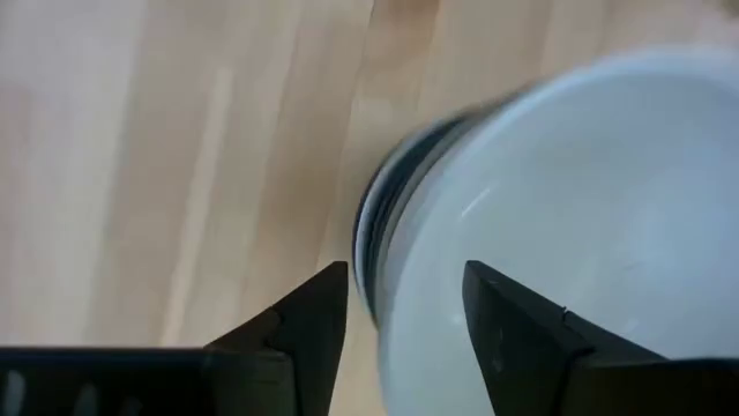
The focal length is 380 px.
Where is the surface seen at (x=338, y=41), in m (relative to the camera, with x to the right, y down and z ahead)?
(-0.024, -0.118, 0.259)

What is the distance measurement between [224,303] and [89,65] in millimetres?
172

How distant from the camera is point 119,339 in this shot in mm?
246

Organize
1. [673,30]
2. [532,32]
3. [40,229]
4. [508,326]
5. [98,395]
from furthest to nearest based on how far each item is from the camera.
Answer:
[673,30]
[532,32]
[40,229]
[508,326]
[98,395]

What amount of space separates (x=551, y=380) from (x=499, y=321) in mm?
19

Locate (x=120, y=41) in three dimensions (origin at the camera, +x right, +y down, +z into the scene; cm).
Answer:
(-15.6, -10.5, 22.9)

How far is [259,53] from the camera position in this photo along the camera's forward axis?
0.814ft

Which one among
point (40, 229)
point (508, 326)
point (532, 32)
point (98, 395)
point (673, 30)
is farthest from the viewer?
point (673, 30)

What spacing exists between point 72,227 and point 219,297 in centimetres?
10.0

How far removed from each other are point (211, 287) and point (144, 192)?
7.6 cm

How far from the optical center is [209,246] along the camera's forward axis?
25.3 cm

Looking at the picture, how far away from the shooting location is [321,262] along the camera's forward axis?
0.27 meters

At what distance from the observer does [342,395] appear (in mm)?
288

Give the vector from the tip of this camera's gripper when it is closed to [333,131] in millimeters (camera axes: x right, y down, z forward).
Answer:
(-38, -76, 155)

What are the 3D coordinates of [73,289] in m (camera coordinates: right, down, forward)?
(-0.192, 0.050, 0.236)

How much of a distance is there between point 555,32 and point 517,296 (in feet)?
0.96

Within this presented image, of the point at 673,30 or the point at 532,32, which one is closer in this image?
the point at 532,32

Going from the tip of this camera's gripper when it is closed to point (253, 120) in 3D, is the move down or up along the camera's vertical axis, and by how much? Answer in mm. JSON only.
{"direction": "up", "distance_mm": 80}

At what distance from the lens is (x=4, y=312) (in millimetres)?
229

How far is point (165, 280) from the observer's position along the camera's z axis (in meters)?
0.25

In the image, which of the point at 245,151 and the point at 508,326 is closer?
the point at 508,326

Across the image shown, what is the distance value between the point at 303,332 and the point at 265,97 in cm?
22.1

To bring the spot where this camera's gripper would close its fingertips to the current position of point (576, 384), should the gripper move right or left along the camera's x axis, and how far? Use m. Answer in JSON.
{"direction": "right", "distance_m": 0.021}

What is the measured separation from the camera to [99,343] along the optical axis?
24.4 cm

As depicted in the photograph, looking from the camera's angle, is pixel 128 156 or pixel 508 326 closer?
pixel 508 326

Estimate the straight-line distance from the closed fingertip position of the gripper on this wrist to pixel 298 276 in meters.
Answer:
0.17

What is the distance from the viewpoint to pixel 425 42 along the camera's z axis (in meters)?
0.27
